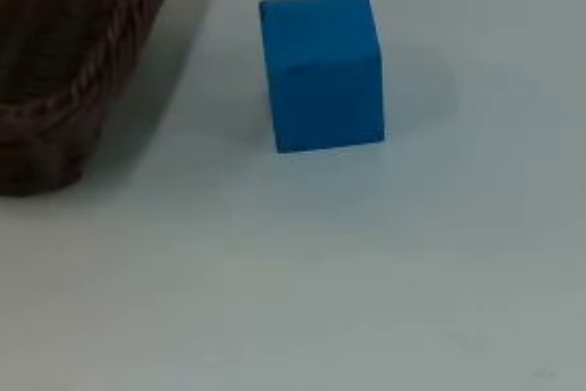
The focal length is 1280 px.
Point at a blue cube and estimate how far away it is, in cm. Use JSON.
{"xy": [322, 45], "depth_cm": 55.2}
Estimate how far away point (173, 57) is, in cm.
63.0
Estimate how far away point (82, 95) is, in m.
0.52
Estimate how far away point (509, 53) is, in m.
0.62
